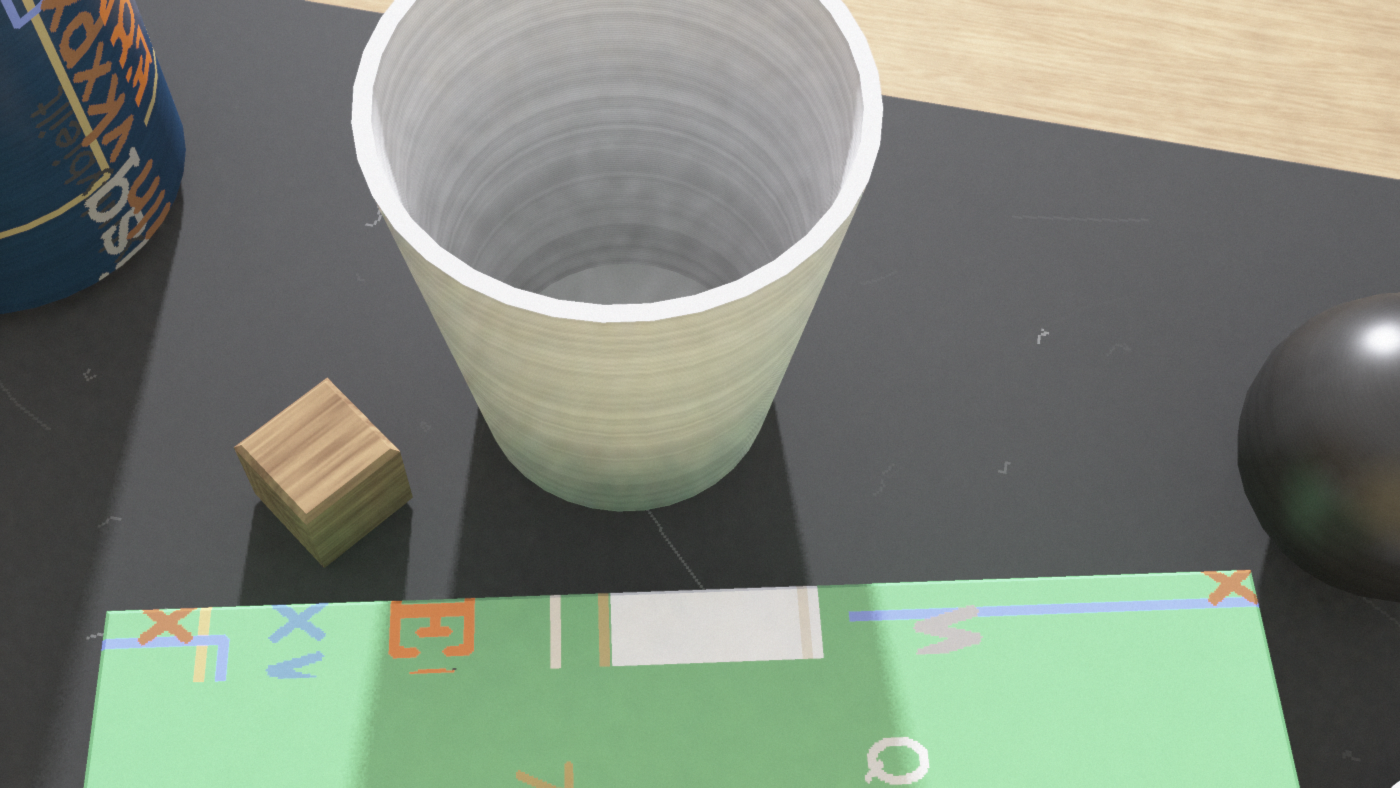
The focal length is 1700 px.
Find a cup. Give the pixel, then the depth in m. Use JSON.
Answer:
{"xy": [618, 212], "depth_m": 0.345}

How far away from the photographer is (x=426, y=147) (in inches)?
11.61

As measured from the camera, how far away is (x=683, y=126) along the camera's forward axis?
324mm

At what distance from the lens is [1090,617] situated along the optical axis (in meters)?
0.287

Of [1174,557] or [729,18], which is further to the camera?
[1174,557]

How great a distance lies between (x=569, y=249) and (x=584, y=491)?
0.179 ft

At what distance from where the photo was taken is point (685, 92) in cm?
31.7

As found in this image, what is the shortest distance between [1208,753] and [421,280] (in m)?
0.148

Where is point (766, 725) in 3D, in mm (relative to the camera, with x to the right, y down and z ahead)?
(11, 54, 276)

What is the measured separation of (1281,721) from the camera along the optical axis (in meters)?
0.279

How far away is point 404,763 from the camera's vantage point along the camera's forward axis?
0.272m

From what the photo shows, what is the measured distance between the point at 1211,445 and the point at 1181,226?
5.4 centimetres

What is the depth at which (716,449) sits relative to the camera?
0.316 m

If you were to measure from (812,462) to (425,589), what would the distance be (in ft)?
0.263

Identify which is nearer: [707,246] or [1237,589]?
[1237,589]

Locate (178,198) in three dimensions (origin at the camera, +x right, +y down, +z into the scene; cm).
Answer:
(-11.3, -4.2, 36.8)

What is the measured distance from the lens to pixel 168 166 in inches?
13.95
